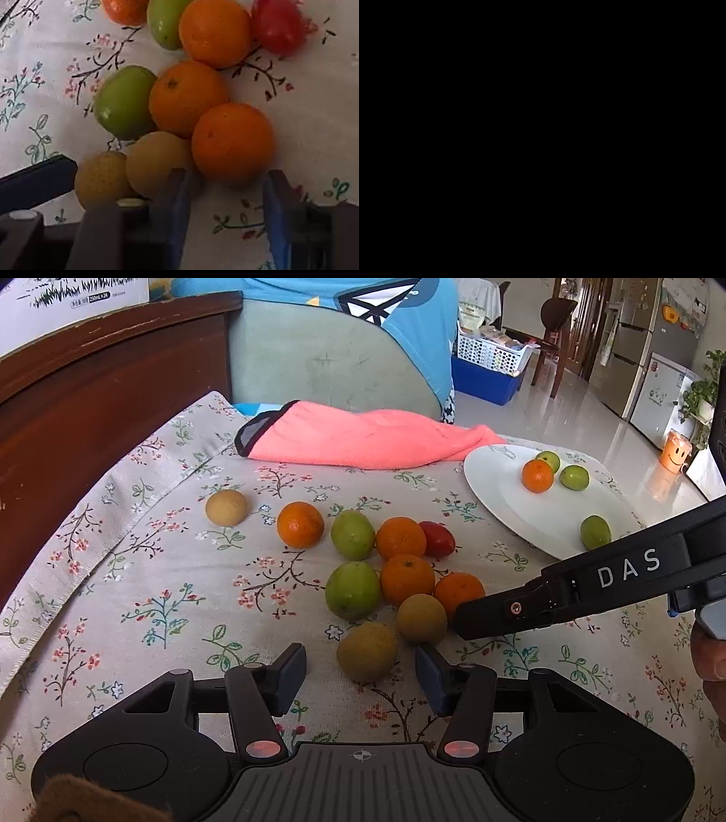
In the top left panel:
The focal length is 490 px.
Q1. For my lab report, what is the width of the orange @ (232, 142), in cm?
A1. The width of the orange @ (232, 142) is 3.0 centimetres.

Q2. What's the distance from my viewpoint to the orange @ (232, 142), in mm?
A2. The orange @ (232, 142) lies at roughly 165 millimetres from the camera.

